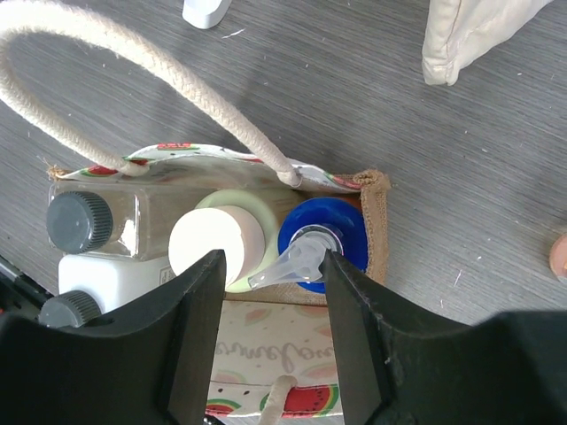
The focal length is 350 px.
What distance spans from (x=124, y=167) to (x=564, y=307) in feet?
1.154

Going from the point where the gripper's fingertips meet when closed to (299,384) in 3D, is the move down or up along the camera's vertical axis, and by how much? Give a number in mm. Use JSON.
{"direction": "down", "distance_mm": 89}

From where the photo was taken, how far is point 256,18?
335 mm

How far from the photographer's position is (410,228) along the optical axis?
1.018 ft

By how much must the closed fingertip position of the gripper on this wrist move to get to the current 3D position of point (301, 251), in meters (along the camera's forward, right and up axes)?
(0.017, 0.013, 0.001)

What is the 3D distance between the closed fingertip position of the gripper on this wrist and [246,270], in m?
0.049

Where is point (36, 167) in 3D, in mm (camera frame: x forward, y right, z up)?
(431, -303, 61)

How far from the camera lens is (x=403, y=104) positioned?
30.4cm

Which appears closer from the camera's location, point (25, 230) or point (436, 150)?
point (436, 150)

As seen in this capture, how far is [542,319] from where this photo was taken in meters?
0.033

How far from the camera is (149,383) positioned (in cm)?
6.5

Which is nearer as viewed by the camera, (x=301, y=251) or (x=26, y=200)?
(x=301, y=251)

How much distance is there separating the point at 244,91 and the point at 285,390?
0.881 ft

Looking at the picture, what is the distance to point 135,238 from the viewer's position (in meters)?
0.198

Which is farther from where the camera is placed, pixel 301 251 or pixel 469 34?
pixel 469 34

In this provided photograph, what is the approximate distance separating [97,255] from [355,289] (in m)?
0.173

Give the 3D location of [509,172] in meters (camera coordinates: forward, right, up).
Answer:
(0.284, 0.191, 0.037)

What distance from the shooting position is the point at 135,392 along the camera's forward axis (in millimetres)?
62

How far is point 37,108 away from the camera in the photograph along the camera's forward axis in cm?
15.2

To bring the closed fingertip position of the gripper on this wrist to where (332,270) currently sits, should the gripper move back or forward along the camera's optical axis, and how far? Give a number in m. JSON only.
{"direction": "back", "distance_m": 0.025}

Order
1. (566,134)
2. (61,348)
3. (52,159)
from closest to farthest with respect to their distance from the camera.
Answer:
(61,348) → (566,134) → (52,159)

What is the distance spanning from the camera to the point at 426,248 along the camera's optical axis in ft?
1.010

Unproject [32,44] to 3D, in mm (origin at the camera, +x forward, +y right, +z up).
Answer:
(417, -299, 208)

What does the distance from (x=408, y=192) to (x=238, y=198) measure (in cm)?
16.5

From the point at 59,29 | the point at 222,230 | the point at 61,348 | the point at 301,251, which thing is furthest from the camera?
the point at 222,230

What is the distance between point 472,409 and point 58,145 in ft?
1.606

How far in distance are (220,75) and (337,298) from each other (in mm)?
302
